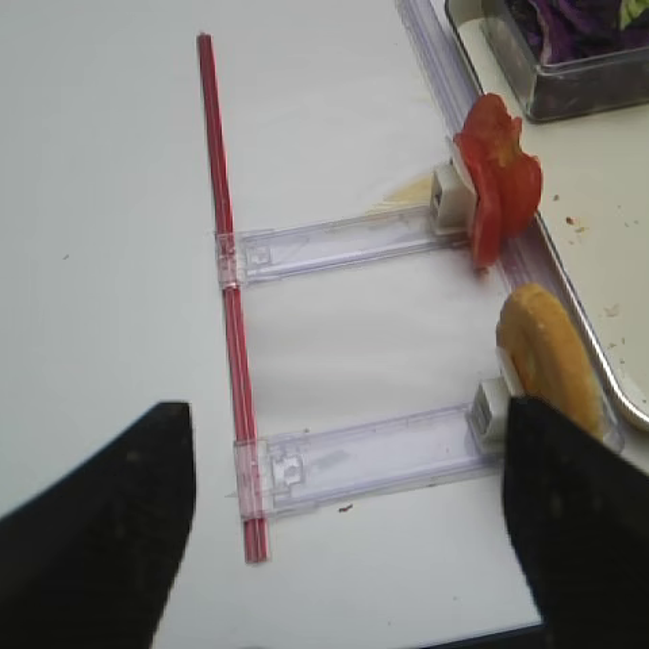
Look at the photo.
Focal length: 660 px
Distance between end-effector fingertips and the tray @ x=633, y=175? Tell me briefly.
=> It measures 36.7 cm.
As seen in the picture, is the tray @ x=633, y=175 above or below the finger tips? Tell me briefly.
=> The tray @ x=633, y=175 appears above the finger tips in the picture.
